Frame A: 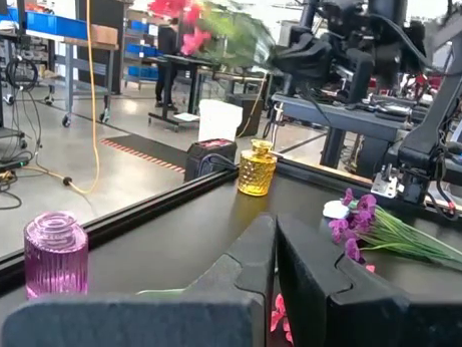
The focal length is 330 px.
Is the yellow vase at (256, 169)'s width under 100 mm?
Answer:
yes
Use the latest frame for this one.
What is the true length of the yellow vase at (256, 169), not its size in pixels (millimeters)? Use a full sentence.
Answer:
The estimated length of the yellow vase at (256, 169) is 112 mm.
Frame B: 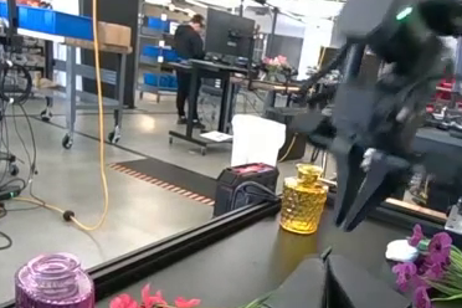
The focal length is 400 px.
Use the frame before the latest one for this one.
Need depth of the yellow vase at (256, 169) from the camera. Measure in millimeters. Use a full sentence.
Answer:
The yellow vase at (256, 169) appears at a camera distance of 622 mm.
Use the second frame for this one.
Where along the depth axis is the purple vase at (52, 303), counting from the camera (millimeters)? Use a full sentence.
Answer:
Looking through the camera, the purple vase at (52, 303) is about 275 mm away.
